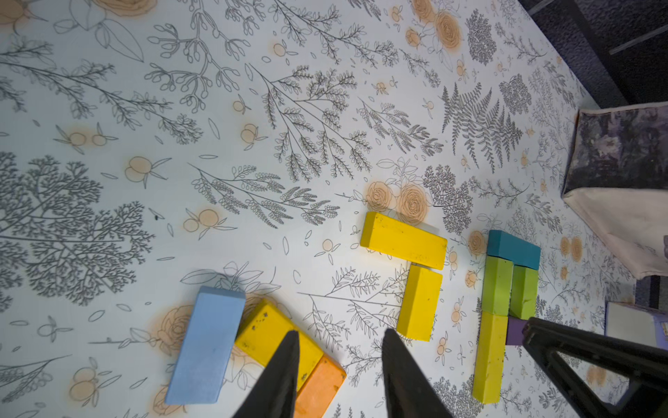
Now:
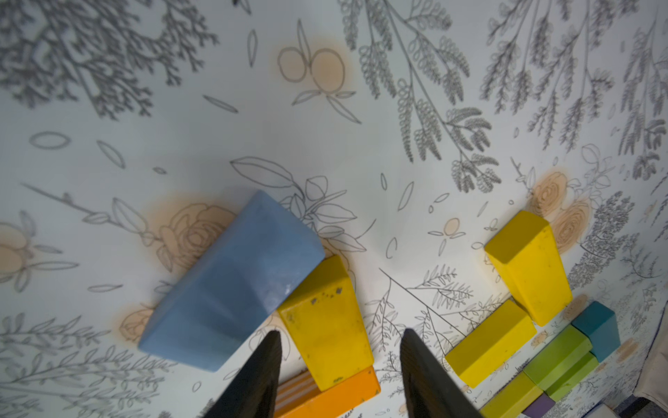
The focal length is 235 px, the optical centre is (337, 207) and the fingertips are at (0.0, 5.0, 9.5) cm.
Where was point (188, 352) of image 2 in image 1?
[193, 395]
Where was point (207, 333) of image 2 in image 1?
[200, 377]
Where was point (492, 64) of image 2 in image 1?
[289, 167]
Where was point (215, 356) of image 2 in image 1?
[211, 392]
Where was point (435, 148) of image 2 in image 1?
[285, 215]
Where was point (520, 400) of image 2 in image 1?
[492, 333]
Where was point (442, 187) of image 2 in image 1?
[304, 230]
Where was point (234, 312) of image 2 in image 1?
[210, 360]
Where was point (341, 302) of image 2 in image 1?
[271, 321]
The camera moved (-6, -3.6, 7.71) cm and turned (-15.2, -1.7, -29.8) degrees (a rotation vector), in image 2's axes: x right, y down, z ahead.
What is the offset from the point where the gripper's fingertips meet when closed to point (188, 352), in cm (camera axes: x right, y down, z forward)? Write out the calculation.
Same point in image 1: (193, 395)
Lens distortion: small
Without the rotation = (193, 395) rotated by (15.2, 1.7, 29.8) degrees = (168, 232)
Parallax in y = 232 − 352 = -120 px
Pixels from centre = 232 − 207 = 25 px
Depth = (focal length × move down − pixels from centre × move ahead) / parallax = (235 × (-3.6) − 25 × 7.71) / (-120) = (-846 − 192.75) / (-120) = -1038.75 / (-120) = 8.7 cm
Right of the camera ≈ -5.5 cm
Down from the camera ≈ 5.0 cm
Offset = (right, down, depth) − fingertips = (-5.5, 5.0, 8.7) − (0.0, 5.0, 9.5) = (-5.5, 0.0, -0.8) cm
Would the fingertips close on that exact spot? no
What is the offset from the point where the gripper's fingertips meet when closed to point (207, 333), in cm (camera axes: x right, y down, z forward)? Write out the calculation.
Same point in image 1: (200, 377)
Lens distortion: small
Without the rotation = (200, 377) rotated by (15.2, 1.7, 29.8) degrees = (178, 222)
Parallax in y = 222 − 333 = -111 px
Pixels from centre = 222 − 207 = 15 px
Depth = (focal length × move down − pixels from centre × move ahead) / parallax = (235 × (-3.6) − 15 × 7.71) / (-111) = (-846 − 115.65) / (-111) = -961.65 / (-111) = 8.7 cm
Right of the camera ≈ -4.8 cm
Down from the camera ≈ 4.3 cm
Offset = (right, down, depth) − fingertips = (-4.8, 4.3, 8.7) − (0.0, 5.0, 9.5) = (-4.8, -0.7, -0.8) cm
Would the fingertips close on that exact spot? maybe
